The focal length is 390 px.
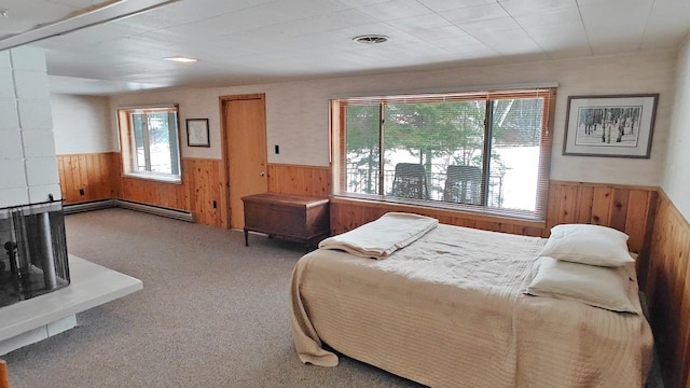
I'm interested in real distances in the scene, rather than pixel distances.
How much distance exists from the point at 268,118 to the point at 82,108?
414 centimetres

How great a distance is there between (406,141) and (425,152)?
0.79ft

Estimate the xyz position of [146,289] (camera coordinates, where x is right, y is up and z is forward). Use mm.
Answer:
(-1830, -878, 3625)

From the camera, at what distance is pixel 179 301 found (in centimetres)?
337

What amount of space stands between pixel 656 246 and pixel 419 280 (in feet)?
6.33

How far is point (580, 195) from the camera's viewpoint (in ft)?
11.0

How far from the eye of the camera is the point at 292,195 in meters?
4.98

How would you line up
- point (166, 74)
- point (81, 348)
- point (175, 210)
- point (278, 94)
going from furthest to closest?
point (175, 210) > point (278, 94) > point (166, 74) > point (81, 348)

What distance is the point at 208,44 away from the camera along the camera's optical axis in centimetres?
264

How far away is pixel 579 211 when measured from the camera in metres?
3.35

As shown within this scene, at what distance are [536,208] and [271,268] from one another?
266 cm

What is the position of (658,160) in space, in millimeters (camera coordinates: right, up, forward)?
(2386, 259, 3002)

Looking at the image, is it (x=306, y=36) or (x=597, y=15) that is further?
(x=306, y=36)

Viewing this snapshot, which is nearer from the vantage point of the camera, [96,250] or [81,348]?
[81,348]

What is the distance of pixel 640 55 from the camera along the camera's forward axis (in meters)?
2.96

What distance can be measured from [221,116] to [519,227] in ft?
13.5

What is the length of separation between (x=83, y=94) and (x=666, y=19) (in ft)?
25.5

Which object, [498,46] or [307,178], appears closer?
[498,46]

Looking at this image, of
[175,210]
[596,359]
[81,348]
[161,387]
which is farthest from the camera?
[175,210]

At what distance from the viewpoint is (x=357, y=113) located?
4523 mm

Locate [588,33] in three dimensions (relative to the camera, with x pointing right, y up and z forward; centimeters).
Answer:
(147, 96, 238)

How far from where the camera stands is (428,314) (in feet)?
7.03

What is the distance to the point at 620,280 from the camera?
2.03 meters
